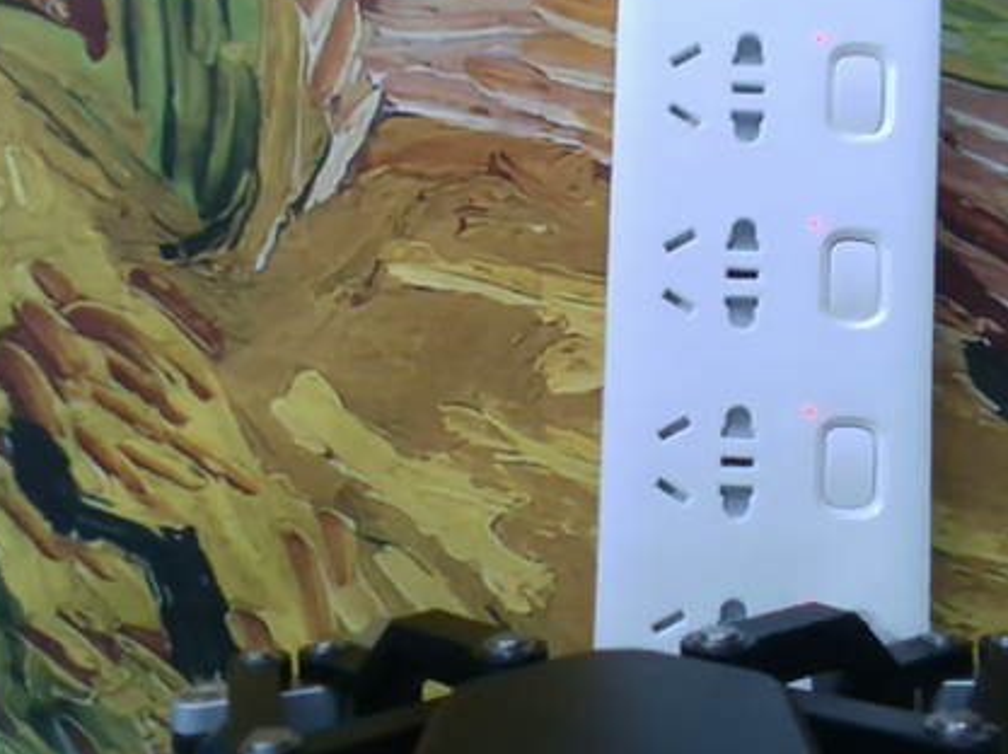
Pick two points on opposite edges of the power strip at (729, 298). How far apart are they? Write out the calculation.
Physical size ≈ 7.3 cm
Endpoints: (608, 296), (932, 302)
Size in pixels = sqrt((932 - 608)^2 + (302 - 296)^2) = 324 px
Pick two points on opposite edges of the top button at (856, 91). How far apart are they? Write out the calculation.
Physical size ≈ 1.8 cm
Endpoints: (856, 54), (856, 131)
Size in pixels = 131 - 54 = 77 px
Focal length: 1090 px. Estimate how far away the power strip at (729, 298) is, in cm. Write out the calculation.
Distance from the camera = focal length * physical size / size in pixels = 1090 * 7.3 / 324 = 24.6 cm
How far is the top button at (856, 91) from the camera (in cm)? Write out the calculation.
Distance from the camera = focal length * physical size / size in pixels = 1090 * 1.8 / 77 = 25.5 cm
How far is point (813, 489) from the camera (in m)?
0.242
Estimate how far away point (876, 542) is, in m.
0.241
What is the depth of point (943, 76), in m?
0.276
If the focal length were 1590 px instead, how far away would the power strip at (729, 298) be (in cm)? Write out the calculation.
Distance from the camera = focal length * physical size / size in pixels = 1590 * 7.3 / 324 = 35.8 cm
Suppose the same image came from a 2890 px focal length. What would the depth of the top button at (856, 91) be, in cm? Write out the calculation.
Distance from the camera = focal length * physical size / size in pixels = 2890 * 1.8 / 77 = 67.6 cm
